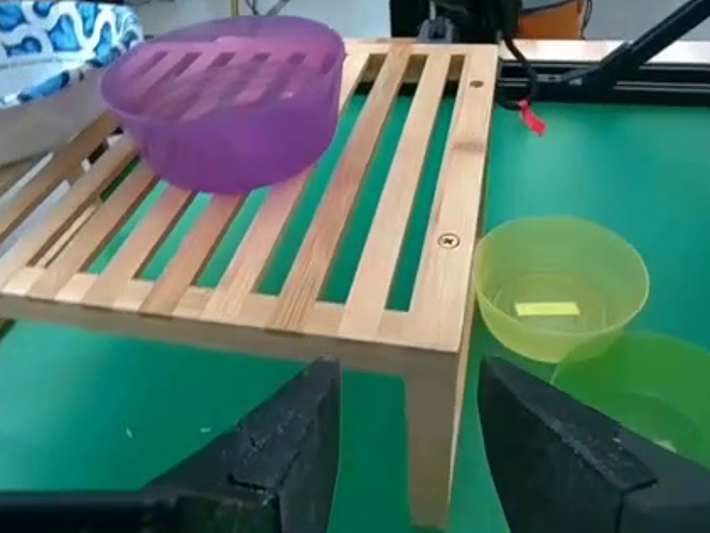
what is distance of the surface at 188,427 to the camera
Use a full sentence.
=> The camera sees the surface at 188,427 at a depth of 14.2 inches.
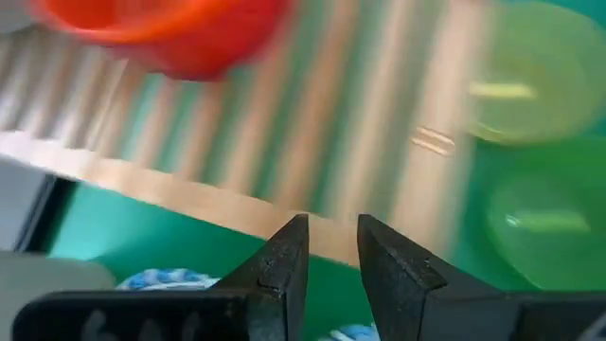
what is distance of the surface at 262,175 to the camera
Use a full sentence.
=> The camera sees the surface at 262,175 at a depth of 5.1 inches.
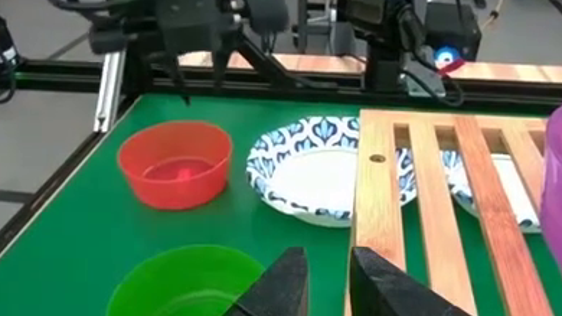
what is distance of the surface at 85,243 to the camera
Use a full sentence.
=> The camera sees the surface at 85,243 at a depth of 17.6 inches.
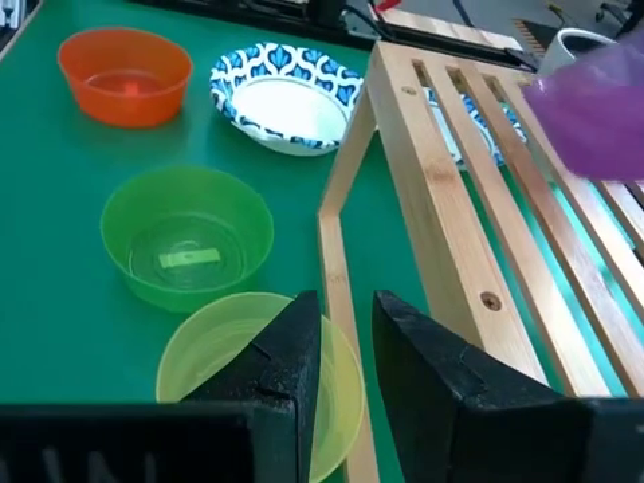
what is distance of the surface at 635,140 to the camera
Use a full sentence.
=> The camera sees the surface at 635,140 at a depth of 8.3 inches.
